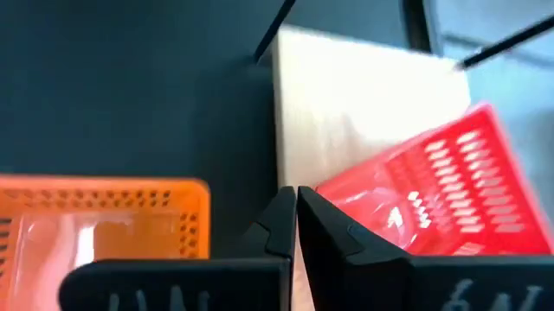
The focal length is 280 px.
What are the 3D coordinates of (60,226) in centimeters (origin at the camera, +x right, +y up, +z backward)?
(-13.2, -4.3, -17.1)

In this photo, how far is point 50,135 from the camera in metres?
0.176

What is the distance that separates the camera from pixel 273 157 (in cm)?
23.1

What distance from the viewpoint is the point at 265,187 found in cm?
22.4

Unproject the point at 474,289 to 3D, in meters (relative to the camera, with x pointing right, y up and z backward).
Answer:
(0.025, -0.017, -0.035)

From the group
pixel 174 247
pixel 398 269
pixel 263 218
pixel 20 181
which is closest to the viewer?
pixel 398 269

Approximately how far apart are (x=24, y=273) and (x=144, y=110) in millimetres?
119

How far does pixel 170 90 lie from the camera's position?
20.8 centimetres

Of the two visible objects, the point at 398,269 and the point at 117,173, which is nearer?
the point at 398,269

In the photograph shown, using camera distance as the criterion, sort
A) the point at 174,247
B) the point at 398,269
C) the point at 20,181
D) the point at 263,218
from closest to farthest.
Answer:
1. the point at 398,269
2. the point at 263,218
3. the point at 20,181
4. the point at 174,247

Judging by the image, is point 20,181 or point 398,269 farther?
point 20,181

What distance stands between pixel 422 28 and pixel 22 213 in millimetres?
415

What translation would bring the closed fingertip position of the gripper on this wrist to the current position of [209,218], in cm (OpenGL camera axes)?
(-5.8, -2.7, -9.5)

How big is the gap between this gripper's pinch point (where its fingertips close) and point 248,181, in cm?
11.5

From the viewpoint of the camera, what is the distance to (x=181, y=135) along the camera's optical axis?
206 millimetres

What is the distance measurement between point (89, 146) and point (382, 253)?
0.192 meters

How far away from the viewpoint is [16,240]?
16.2 cm

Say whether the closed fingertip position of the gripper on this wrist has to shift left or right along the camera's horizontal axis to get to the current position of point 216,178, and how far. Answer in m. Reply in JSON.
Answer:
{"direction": "left", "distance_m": 0.055}

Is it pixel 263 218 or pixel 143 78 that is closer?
pixel 263 218

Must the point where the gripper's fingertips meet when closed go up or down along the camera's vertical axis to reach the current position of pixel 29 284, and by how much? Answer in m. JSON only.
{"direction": "down", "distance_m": 0.056}

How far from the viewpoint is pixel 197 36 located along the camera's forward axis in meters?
0.222

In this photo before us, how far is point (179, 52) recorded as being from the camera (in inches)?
8.47

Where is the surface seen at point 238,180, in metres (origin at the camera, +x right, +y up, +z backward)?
(-0.029, -0.019, -0.217)

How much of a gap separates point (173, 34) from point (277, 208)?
188 millimetres

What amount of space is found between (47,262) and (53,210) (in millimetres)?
31

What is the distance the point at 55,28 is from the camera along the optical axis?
18.6 cm

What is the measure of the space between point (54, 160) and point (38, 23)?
0.301 ft
